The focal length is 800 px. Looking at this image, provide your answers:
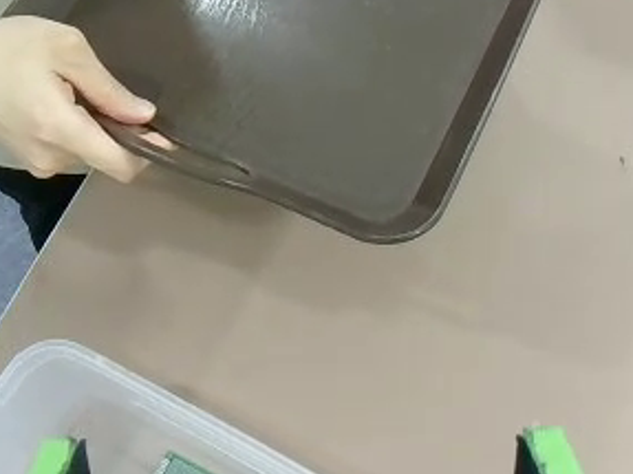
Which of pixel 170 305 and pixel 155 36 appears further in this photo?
pixel 170 305

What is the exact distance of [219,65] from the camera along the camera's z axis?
1.561 ft

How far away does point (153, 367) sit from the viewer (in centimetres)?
58.3

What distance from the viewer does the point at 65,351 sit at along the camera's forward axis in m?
0.48

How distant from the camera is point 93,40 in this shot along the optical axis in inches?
19.32

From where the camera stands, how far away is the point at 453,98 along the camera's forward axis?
1.511 ft

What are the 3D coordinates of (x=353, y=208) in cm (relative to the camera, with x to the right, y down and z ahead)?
(2.1, -1.6, 43.8)

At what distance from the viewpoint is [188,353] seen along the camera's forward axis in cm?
58.8

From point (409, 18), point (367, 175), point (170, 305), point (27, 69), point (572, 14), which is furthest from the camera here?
point (572, 14)

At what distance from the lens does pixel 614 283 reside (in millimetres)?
622

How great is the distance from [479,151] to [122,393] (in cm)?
35.4

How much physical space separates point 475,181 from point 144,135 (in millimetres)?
312

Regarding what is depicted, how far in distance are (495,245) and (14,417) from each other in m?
0.39

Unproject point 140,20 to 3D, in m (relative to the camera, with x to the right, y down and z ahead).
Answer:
(-0.114, -0.139, 0.493)

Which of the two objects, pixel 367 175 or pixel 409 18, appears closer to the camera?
pixel 367 175

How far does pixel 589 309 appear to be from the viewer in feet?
2.01

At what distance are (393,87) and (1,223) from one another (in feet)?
4.23

